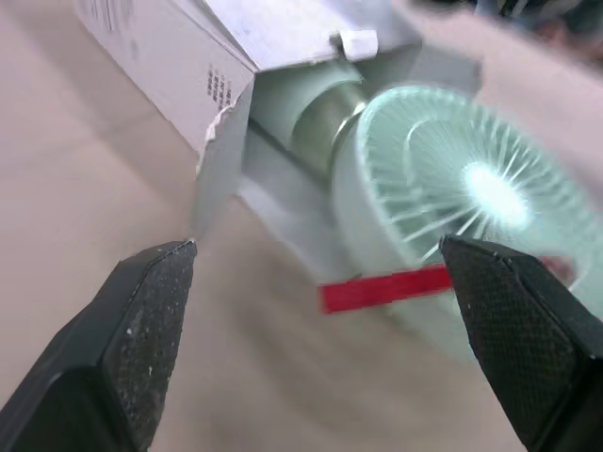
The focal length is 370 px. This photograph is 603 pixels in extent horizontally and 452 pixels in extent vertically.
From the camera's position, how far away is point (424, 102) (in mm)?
199

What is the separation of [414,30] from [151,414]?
271 mm

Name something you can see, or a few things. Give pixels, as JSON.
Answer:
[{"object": "strap", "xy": [386, 286]}]

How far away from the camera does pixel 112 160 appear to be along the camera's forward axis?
0.232 m

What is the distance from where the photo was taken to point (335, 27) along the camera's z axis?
0.226 meters

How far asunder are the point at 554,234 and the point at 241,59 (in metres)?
0.175

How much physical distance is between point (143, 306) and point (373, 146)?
0.417ft

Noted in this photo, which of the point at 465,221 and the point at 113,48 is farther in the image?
the point at 113,48

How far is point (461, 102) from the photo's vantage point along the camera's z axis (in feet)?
0.681

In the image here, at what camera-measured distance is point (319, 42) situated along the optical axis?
21.1cm

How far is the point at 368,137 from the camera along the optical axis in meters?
0.166

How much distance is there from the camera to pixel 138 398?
0.205 feet

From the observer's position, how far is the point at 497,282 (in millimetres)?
75

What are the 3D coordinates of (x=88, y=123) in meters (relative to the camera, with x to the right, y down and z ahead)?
(-0.143, -0.068, 0.247)

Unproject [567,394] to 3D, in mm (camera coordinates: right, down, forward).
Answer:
(42, 26, 58)

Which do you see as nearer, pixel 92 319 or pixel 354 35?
pixel 92 319

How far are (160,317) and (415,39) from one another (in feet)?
0.809

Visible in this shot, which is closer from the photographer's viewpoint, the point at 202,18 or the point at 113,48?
the point at 202,18
